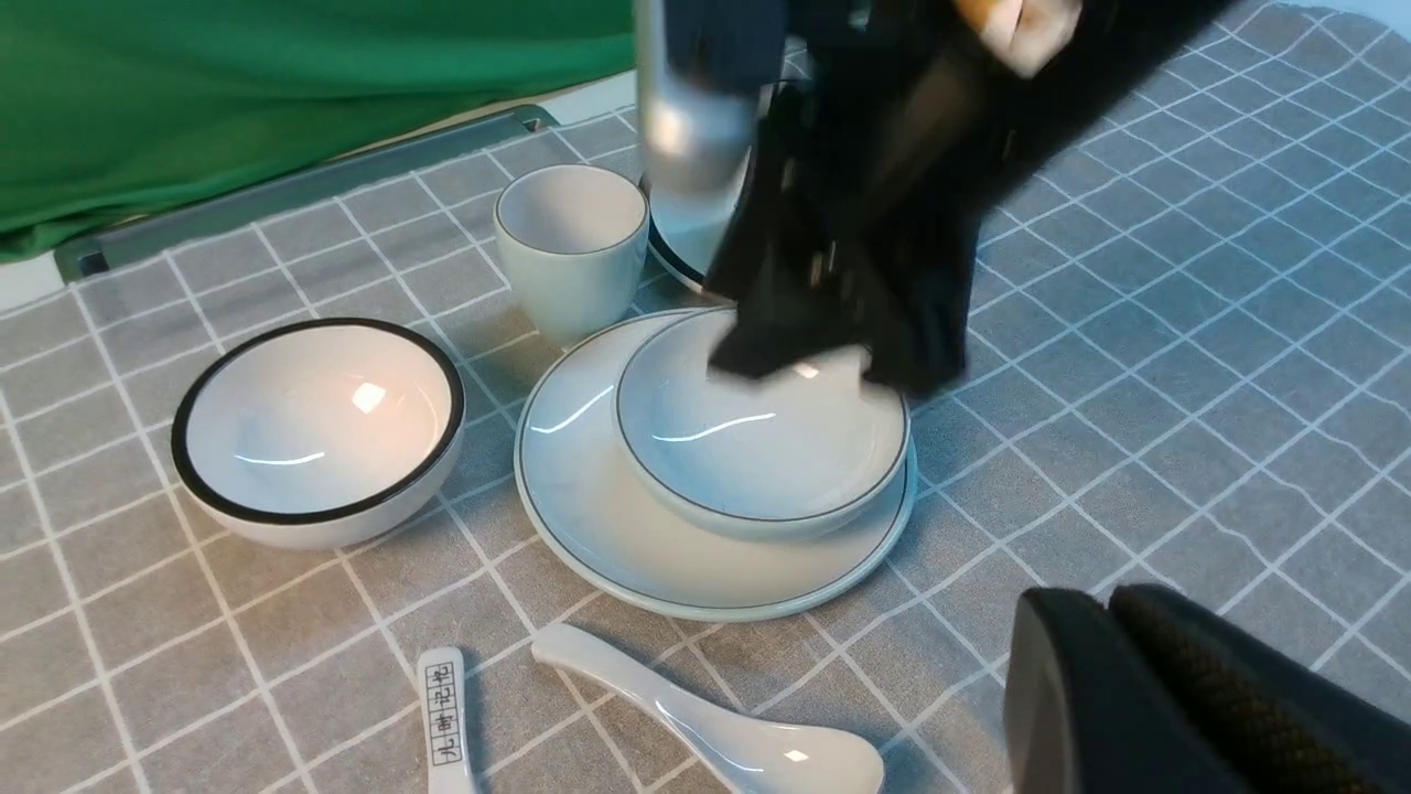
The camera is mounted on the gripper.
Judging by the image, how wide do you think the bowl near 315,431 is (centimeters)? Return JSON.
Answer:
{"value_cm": 11.3}
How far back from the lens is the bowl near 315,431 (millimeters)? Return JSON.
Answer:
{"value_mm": 438}
